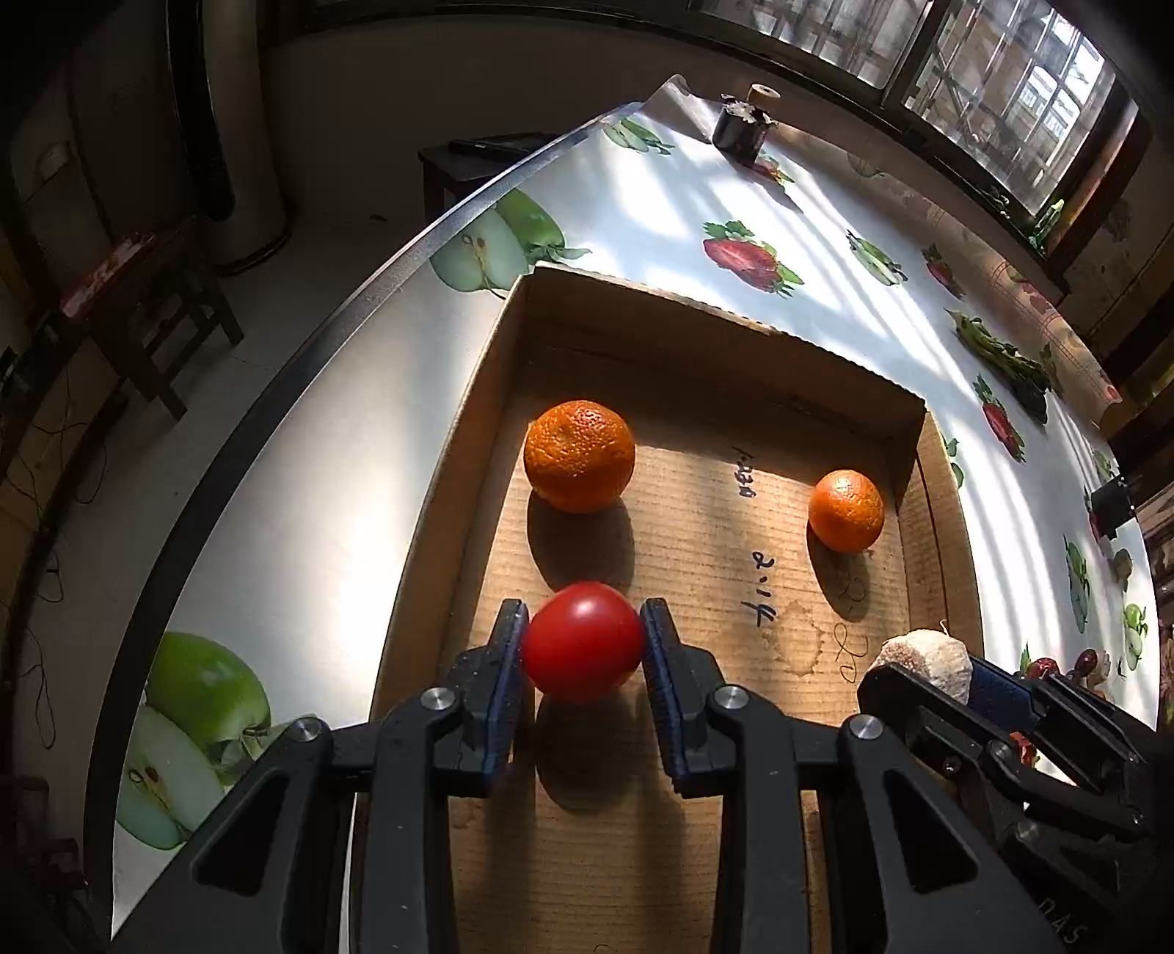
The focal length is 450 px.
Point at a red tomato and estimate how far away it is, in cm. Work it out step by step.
Position in the image: (585, 641)
Edges: (545, 604), (620, 684)
Size in pixels = √((620 - 545)² + (684 - 604)²) = 110 px
Actual size ≈ 2.7 cm
Distance from the camera = focal length × actual size / size in pixels = 450 × 2.7 / 110 = 11.0 cm
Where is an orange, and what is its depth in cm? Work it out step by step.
Position in the image: (580, 448)
Edges: (555, 406), (605, 506)
Size in pixels = √((605 - 555)² + (506 - 406)²) = 112 px
Actual size ≈ 3.5 cm
Distance from the camera = focal length × actual size / size in pixels = 450 × 3.5 / 112 = 14.1 cm
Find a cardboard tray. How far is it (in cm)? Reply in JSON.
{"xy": [585, 853], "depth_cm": 10.5}
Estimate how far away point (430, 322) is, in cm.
16.2
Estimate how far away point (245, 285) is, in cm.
113.0
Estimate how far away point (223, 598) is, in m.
0.103
